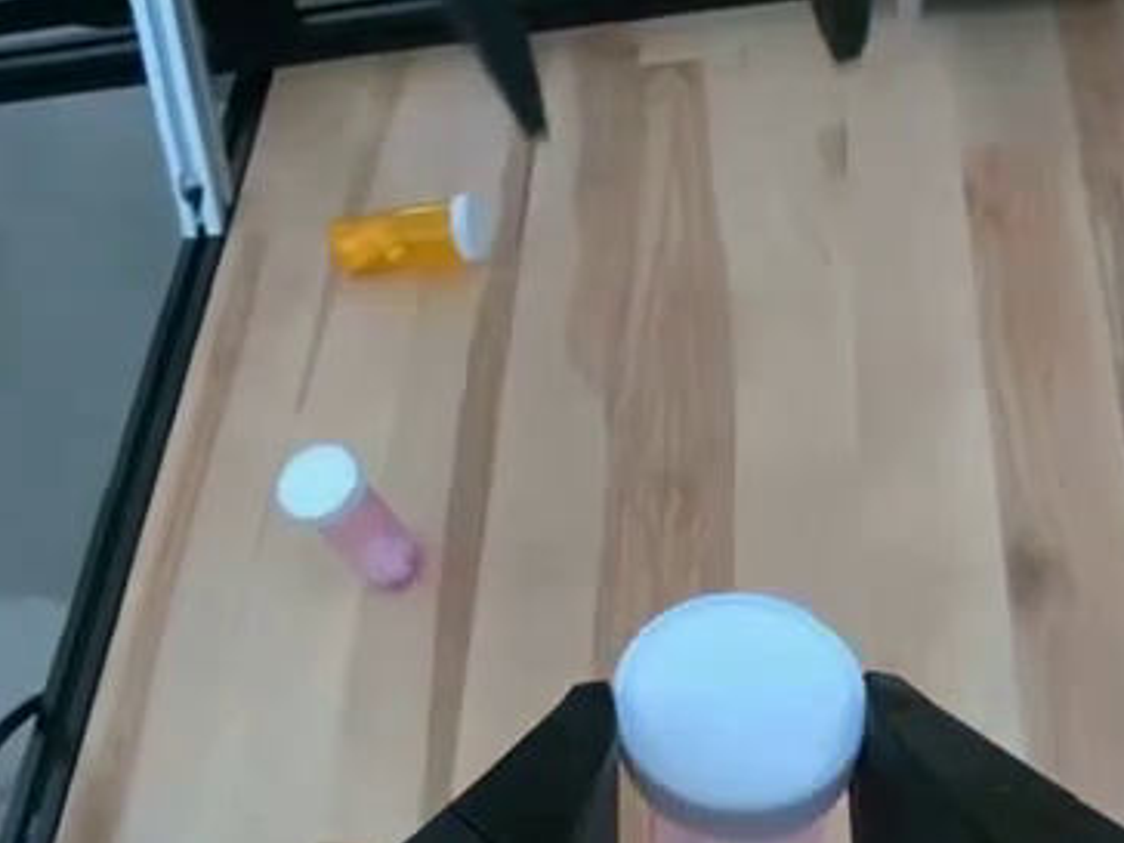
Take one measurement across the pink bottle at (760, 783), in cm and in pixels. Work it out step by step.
True span ≈ 2.0 cm
Edges: (643, 794), (849, 775)
Apparent span = √((849 − 643)² + (794 − 775)²) = 207 px
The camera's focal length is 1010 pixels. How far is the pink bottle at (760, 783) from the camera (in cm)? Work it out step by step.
Distance from the camera = focal length × true span / apparent span = 1010 × 2.0 / 207 = 9.8 cm
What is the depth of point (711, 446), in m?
0.361
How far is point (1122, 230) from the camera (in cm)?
36.8
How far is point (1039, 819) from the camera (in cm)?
7.3
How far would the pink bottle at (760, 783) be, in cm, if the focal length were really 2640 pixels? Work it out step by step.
Distance from the camera = focal length × true span / apparent span = 2640 × 2.0 / 207 = 25.5 cm
